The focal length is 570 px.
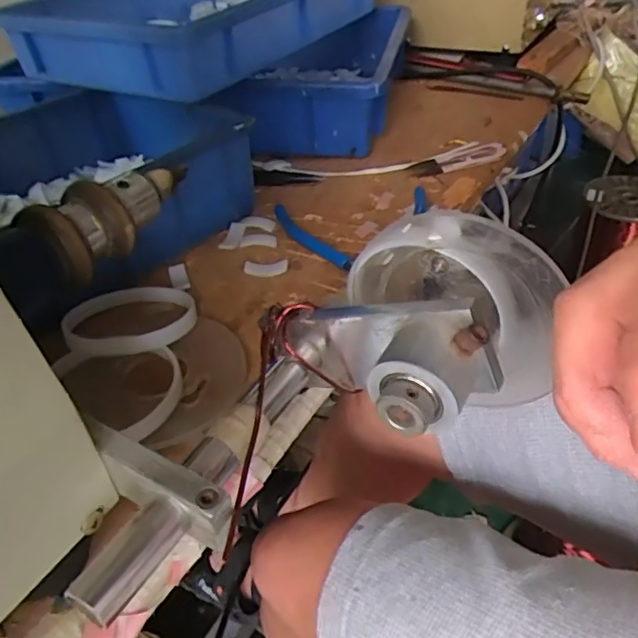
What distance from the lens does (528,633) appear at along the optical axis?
0.895 ft

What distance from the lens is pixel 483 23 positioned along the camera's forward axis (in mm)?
791

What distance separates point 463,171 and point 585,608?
1.251 feet

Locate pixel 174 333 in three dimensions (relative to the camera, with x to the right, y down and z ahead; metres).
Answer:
(-0.090, 0.009, 0.351)

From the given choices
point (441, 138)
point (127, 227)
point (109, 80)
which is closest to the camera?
point (127, 227)

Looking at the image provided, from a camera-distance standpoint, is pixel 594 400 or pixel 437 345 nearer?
pixel 594 400

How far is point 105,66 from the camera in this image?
19.91 inches

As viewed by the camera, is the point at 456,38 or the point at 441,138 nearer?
the point at 441,138

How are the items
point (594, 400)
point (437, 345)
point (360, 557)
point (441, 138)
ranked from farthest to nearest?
point (441, 138), point (360, 557), point (437, 345), point (594, 400)

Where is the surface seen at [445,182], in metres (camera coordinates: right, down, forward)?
(0.116, -0.125, 0.522)

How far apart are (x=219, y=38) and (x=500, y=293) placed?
0.353 metres

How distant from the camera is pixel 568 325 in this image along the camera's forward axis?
17.1 centimetres

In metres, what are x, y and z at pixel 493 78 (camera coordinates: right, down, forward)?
(0.217, -0.299, 0.707)

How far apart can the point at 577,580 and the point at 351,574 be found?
124 mm

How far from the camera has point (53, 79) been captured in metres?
0.558

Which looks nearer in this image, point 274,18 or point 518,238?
point 518,238

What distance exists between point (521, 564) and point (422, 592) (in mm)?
56

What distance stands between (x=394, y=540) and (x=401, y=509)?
1.35 inches

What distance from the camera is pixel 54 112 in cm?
52.0

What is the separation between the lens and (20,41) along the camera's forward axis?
53.4 cm

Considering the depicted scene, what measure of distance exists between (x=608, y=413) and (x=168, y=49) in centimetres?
42.7

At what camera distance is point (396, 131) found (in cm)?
61.4

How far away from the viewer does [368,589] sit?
32.4 cm
